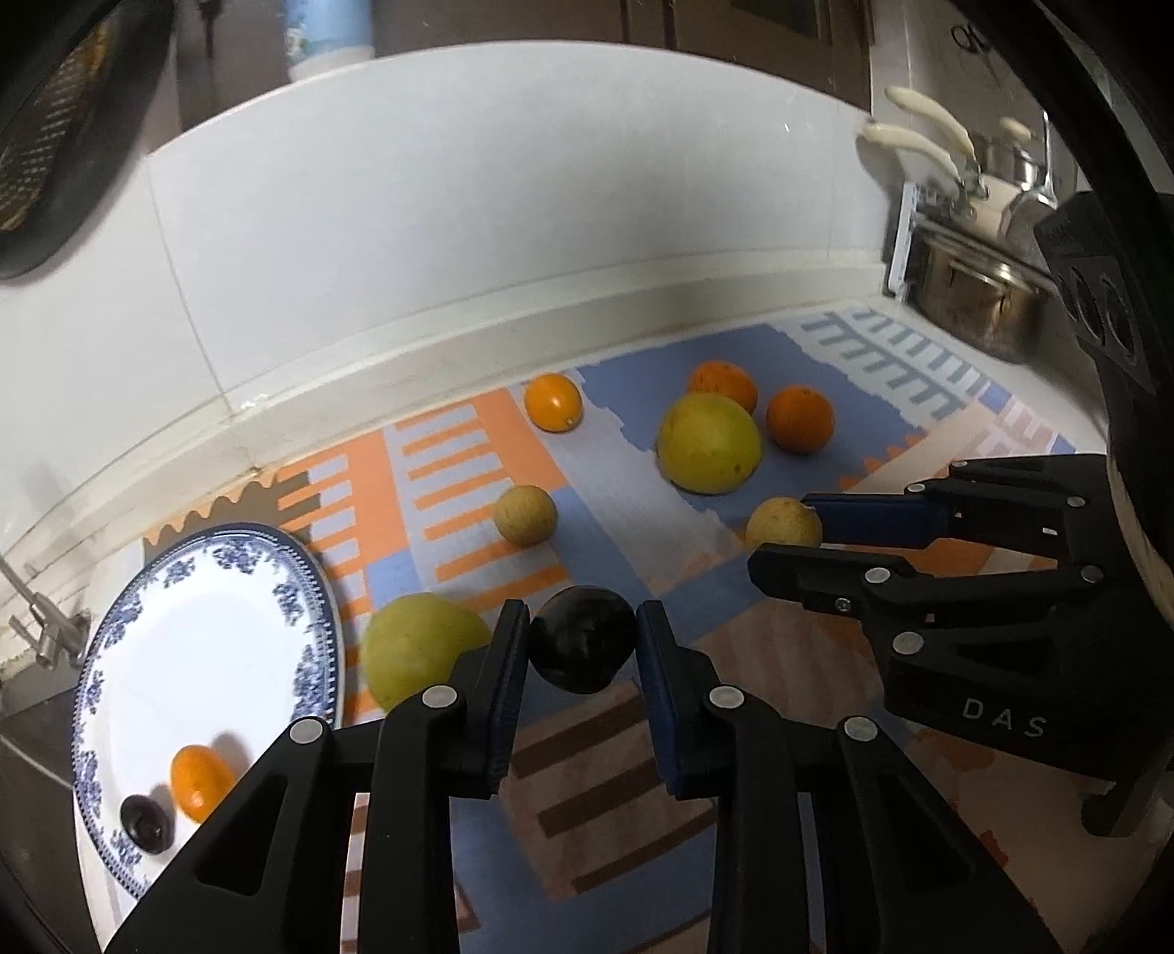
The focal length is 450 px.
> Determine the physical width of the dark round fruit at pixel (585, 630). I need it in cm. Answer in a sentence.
Width-wise, the dark round fruit at pixel (585, 630) comes in at 2.7 cm.
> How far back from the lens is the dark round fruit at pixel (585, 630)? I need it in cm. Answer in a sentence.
The distance between the lens and the dark round fruit at pixel (585, 630) is 11.4 cm.
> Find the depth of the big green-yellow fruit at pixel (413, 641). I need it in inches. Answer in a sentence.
The camera sees the big green-yellow fruit at pixel (413, 641) at a depth of 4.9 in.
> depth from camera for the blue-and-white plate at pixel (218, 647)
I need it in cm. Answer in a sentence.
The distance from the camera to the blue-and-white plate at pixel (218, 647) is 16.0 cm.
